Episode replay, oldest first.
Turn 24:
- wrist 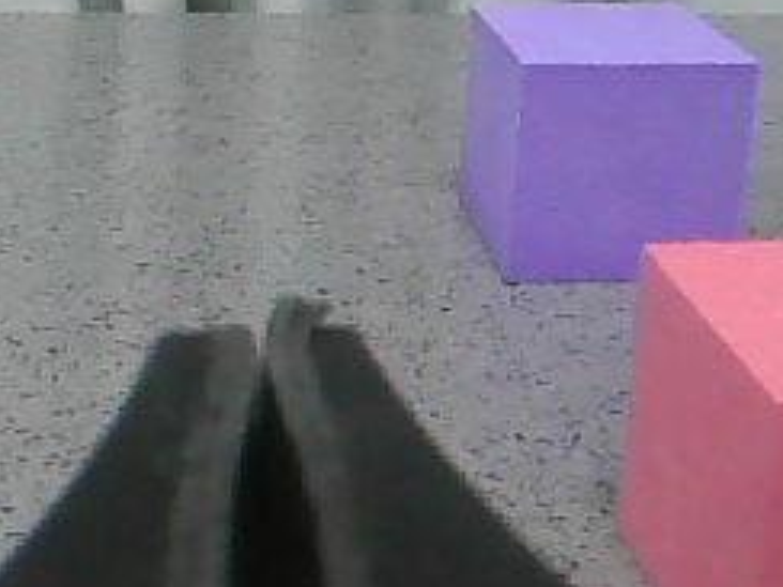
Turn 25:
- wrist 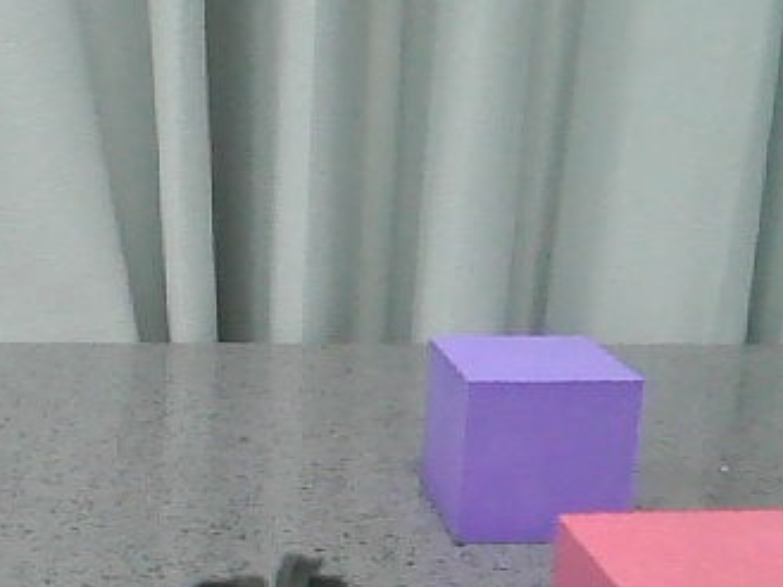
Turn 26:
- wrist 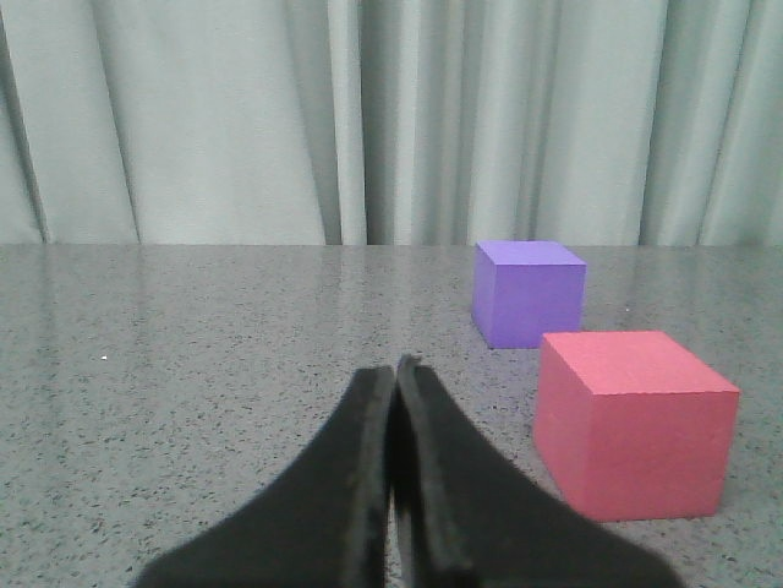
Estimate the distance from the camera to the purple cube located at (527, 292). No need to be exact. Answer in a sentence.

I'd estimate 40 centimeters.

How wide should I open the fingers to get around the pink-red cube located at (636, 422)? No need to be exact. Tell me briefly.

Probably around 9 centimeters.

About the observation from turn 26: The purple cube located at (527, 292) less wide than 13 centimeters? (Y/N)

Y

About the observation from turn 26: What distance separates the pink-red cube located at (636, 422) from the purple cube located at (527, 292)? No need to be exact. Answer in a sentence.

My estimate is 17 centimeters.

